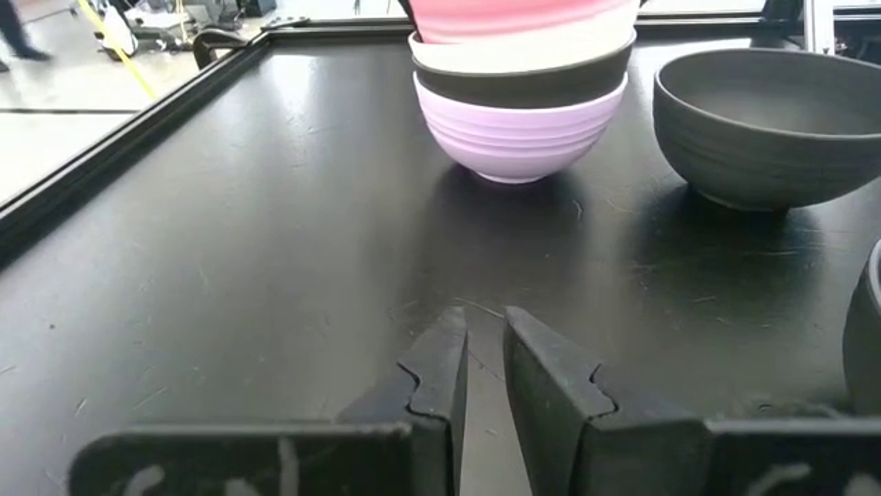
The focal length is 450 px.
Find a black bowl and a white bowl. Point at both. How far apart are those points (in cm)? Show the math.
Black bowl: at (560, 87), depth: about 25.0 cm
White bowl: at (570, 43), depth: about 24.0 cm
Offset in the image plane: about 2.1 cm
Depth offset = 25.0 - 24.0 = 1.0 cm
Straight-line distance = sqrt(offset in the image plane^2 + depth offset^2) = sqrt(2.1^2 + 1.0^2) = 2.3 cm
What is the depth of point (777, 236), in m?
0.29
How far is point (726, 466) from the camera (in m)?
0.04
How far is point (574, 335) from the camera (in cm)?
23.6
